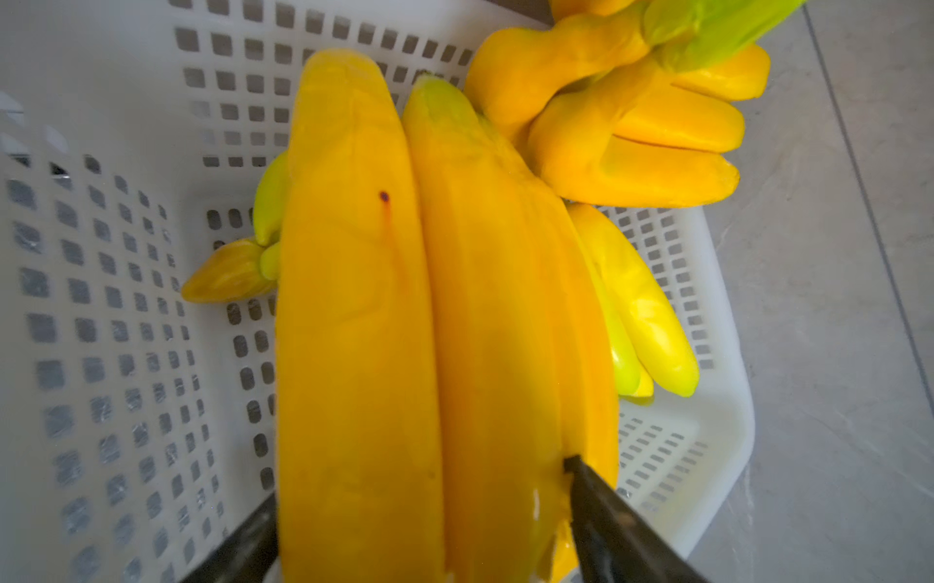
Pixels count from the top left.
The banana at <387, 460> is how far from the camera? Report lengths in cm. Round it. about 7 cm
sideways and vertical correction to aim the gripper at the banana at <387, 460>? Report lengths in cm. Round it. left 1 cm, up 3 cm
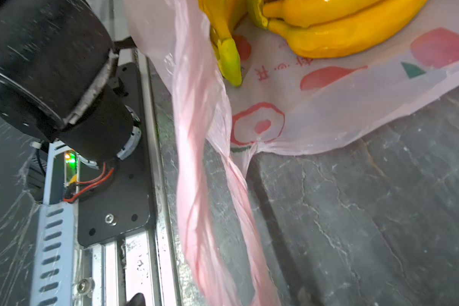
The yellow banana at <343, 38> is how far from the camera? Report lengths in cm. Round it. about 24 cm
sideways and vertical correction to aim the gripper at the pink plastic bag at <390, 82>? Report lengths in cm. Round it. right 15 cm, up 4 cm
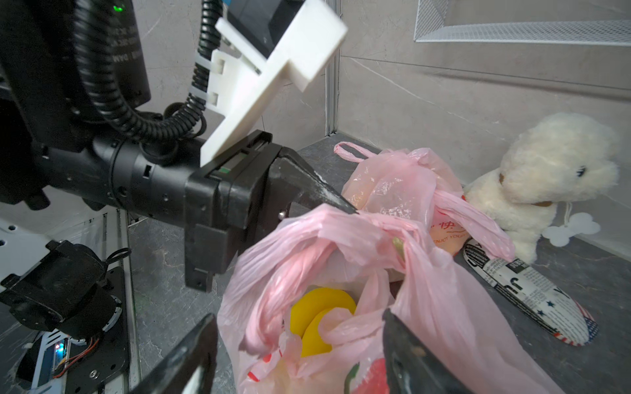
The white plush dog at <555, 166> is how far from the camera? Report lengths in cm. Round it. about 27 cm
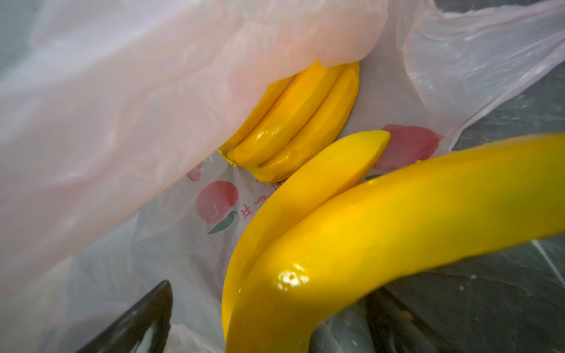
The yellow banana at <305, 93> is how far from the camera? Report lengths in cm. Round it. about 16 cm
